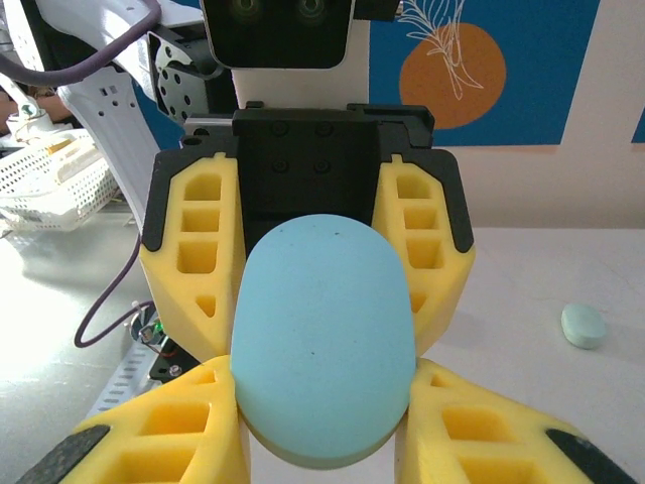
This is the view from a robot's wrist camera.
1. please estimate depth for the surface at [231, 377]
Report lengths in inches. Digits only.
3.2
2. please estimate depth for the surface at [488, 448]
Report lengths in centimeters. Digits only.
5.8
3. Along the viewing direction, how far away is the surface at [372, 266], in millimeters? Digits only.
94
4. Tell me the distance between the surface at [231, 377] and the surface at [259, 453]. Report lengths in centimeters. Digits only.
1.5
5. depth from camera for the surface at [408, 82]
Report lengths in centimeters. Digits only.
62.9
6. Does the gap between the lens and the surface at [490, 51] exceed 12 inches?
Yes
